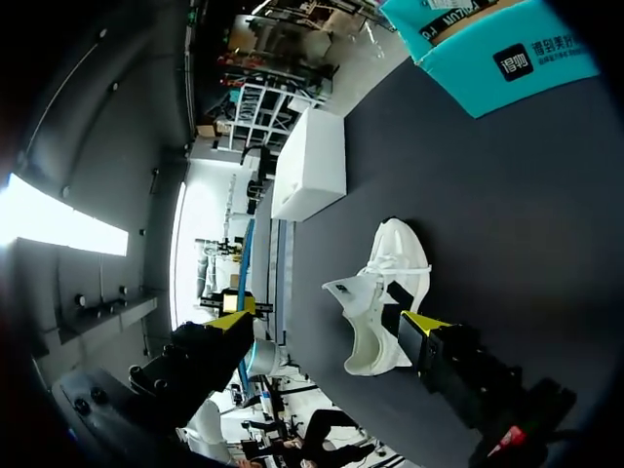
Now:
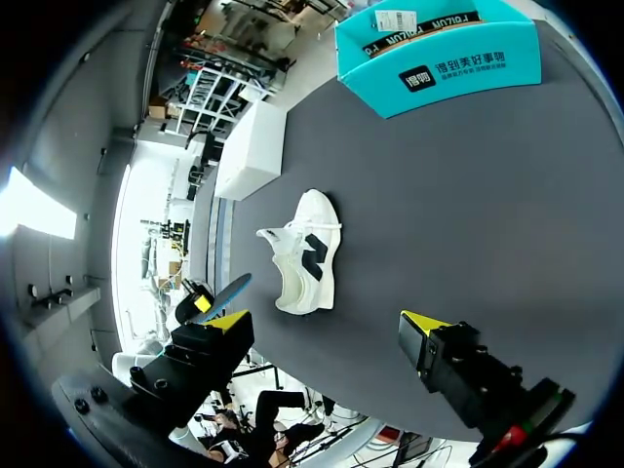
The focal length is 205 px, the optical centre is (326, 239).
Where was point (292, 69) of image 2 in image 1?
[337, 76]
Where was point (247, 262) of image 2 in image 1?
[310, 292]
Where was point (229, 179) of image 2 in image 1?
[286, 200]
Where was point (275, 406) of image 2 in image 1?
[328, 424]
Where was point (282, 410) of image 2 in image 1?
[334, 429]
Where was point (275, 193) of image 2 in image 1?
[342, 217]
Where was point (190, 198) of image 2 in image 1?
[250, 212]
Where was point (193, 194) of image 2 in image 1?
[253, 208]
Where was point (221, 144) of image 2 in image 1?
[276, 158]
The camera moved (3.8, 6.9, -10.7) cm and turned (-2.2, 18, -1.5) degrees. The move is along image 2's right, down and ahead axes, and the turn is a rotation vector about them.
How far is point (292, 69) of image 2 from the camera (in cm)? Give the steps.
Match in image 1: (337, 76)
Lens distortion: too large to triangulate
Depth by eye ~ 251.9 cm
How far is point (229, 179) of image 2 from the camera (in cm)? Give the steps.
Match in image 1: (286, 200)
Lens distortion: too large to triangulate
Depth by eye ~ 68.4 cm
